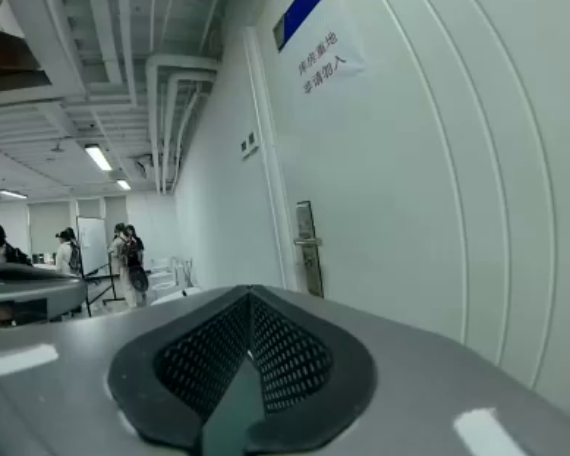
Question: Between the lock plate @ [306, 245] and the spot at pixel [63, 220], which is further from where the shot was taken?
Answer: I think the spot at pixel [63, 220].

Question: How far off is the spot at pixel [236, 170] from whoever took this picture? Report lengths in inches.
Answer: I'd say 47.3 in.

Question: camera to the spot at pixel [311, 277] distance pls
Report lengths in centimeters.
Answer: Close to 76.1 cm.

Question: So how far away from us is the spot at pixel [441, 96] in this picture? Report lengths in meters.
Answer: I'd say 0.318 m.

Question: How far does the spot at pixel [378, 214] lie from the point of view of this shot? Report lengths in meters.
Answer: The camera is 0.502 m from the spot at pixel [378, 214].

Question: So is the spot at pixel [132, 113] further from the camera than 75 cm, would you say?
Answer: yep

